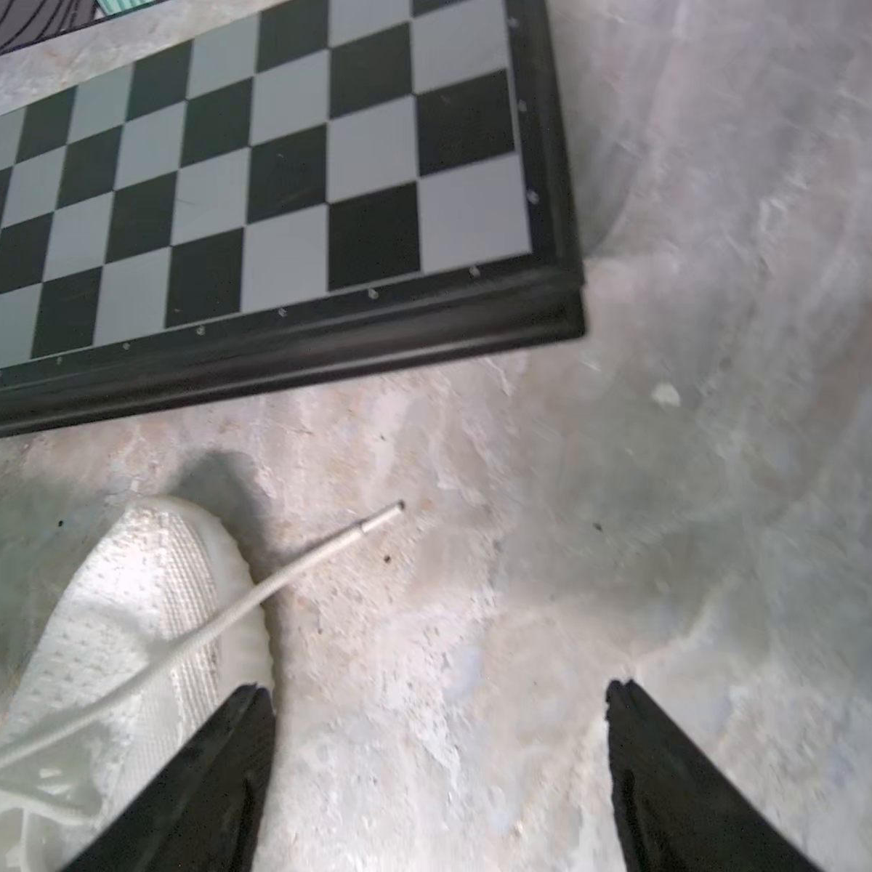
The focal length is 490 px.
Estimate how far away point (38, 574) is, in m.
0.242
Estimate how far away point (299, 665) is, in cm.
18.5
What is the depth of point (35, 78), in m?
0.358
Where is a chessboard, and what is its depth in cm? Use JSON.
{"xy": [282, 207], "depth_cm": 18.8}
